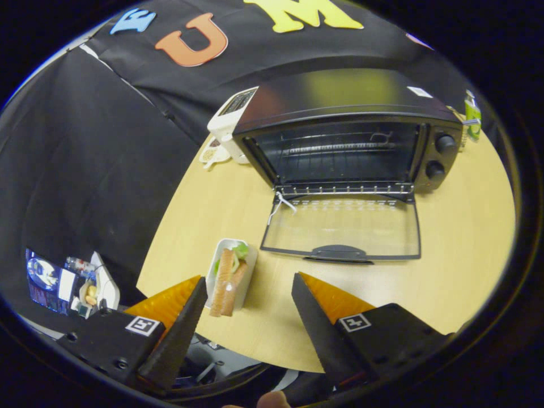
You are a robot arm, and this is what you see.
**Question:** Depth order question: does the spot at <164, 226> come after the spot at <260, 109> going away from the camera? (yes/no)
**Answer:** yes

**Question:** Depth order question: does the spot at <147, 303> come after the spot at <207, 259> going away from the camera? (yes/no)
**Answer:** no

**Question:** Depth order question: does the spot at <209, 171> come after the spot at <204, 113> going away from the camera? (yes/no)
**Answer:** no

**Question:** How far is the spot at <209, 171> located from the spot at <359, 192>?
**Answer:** 0.457 m

